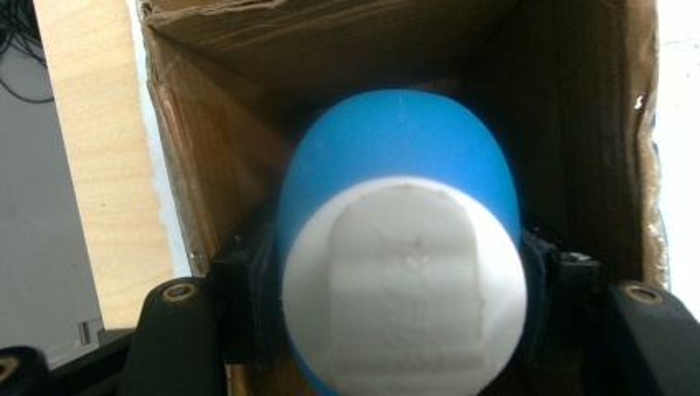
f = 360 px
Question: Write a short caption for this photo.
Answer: A gripper holds a blue and white object over an open cardboard box.

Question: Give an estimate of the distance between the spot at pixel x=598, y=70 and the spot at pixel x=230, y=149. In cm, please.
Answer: 9.5 centimeters.

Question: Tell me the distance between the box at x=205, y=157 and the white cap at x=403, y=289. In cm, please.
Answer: 5.9 centimeters.

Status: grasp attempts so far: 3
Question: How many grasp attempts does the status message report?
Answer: The status message reports 3 grasp attempts.

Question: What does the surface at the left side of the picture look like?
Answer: It is a pale, light-coloured surface with a wood grain.

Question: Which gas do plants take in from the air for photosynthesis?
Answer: Carbon dioxide

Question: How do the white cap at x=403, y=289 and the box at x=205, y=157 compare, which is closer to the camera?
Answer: The white cap.

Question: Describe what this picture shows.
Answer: A black gripper has its jaws on either side of a blue object with a round white end, above an open cardboard box.

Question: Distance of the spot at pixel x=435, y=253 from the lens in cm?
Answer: 6.3 centimeters.

